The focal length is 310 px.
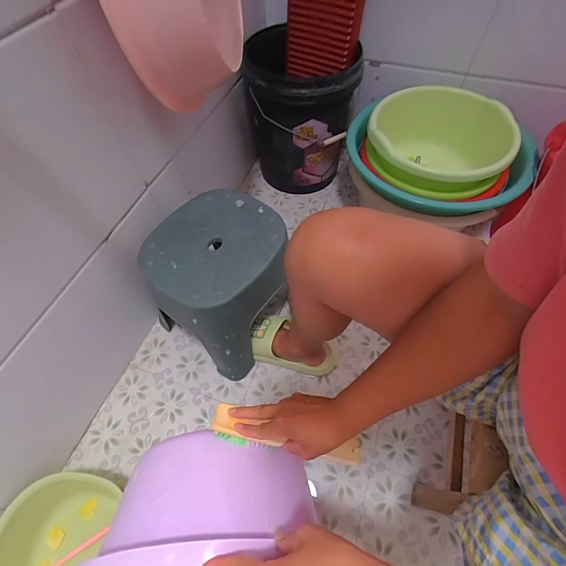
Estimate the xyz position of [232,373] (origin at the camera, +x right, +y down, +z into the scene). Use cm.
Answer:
(-12.0, 21.3, 73.5)

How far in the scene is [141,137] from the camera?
675mm

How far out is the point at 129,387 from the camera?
749mm

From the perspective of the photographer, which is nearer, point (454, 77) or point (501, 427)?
point (501, 427)

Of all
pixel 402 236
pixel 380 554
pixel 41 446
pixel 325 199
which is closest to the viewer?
pixel 402 236

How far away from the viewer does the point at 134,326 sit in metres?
0.778

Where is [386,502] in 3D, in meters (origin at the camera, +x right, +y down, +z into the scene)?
(0.202, 0.430, 0.612)

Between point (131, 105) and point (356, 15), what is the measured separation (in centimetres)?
58.8

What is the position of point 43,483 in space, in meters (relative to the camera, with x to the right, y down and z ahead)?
(-0.429, 0.359, 0.561)

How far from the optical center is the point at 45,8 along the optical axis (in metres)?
0.412

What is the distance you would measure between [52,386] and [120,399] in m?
0.139

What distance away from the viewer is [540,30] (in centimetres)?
80.3

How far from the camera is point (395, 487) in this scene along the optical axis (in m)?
0.625

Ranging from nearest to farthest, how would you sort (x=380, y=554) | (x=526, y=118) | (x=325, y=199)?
(x=380, y=554), (x=526, y=118), (x=325, y=199)

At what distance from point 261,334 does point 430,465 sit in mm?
443

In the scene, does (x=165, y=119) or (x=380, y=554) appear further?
(x=165, y=119)

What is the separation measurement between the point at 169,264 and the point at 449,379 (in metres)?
0.489

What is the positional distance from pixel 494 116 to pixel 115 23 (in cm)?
94.4

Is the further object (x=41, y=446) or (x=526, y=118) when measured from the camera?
(x=526, y=118)

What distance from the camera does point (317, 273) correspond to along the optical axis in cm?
35.1

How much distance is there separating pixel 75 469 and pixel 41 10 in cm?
79.7

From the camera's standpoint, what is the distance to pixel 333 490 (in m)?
0.623

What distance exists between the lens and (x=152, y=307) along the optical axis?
785 millimetres
